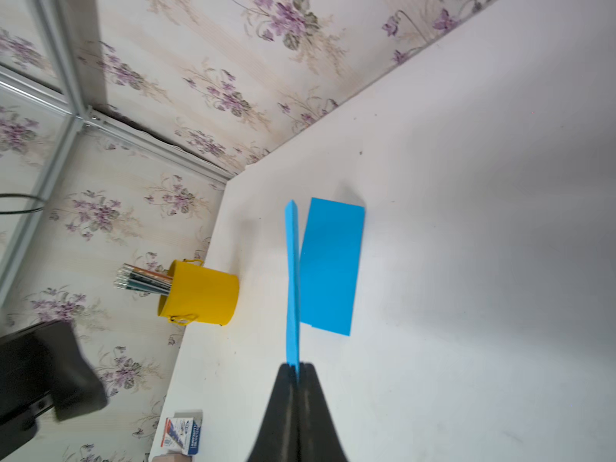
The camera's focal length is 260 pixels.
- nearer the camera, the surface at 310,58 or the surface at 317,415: The surface at 317,415.
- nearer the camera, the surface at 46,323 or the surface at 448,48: The surface at 46,323.
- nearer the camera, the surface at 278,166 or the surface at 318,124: The surface at 318,124.
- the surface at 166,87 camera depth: 49.9 cm.
